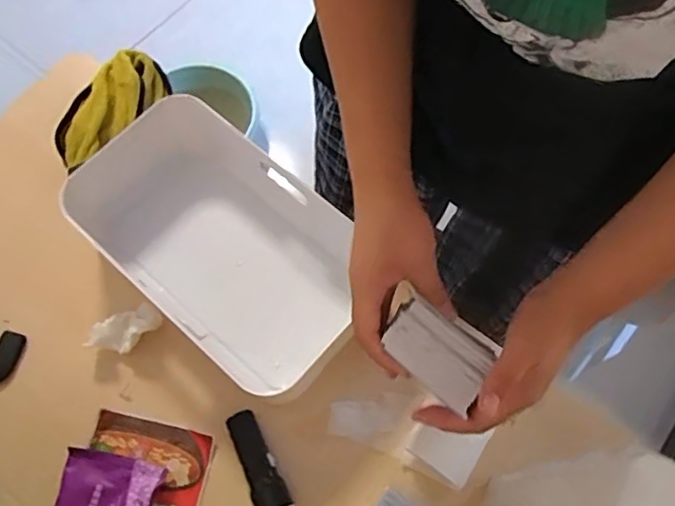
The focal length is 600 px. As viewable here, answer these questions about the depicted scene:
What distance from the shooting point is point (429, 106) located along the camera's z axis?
50.0cm

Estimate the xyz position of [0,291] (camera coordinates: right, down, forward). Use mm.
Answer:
(-366, 42, 646)

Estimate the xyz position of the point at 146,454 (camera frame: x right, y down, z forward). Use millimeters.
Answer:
(-179, 188, 558)

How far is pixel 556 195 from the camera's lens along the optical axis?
490 millimetres

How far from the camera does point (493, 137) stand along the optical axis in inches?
19.50

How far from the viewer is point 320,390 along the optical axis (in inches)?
22.10

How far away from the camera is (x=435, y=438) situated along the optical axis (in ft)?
1.728

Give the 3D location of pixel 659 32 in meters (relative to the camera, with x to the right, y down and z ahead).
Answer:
(0.134, -0.092, 0.248)

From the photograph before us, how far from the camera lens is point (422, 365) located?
41.5cm

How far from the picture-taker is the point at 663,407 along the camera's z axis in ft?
4.022

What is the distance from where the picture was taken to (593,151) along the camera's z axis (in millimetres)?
463

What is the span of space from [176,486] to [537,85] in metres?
0.466

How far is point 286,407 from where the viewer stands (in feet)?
1.818

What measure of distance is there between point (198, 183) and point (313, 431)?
0.965ft

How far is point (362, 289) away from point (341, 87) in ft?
0.466

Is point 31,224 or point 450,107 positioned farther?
point 31,224

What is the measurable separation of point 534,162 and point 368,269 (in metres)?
0.178

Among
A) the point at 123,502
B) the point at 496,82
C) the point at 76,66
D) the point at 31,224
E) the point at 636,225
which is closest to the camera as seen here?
the point at 636,225

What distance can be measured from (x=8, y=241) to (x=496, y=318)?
57.1 centimetres

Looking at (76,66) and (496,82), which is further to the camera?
(76,66)

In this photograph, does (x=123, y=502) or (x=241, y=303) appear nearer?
(x=123, y=502)

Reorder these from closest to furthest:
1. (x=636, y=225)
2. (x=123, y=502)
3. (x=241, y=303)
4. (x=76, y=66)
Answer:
1. (x=636, y=225)
2. (x=123, y=502)
3. (x=241, y=303)
4. (x=76, y=66)

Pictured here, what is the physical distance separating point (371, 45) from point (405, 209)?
0.114 meters
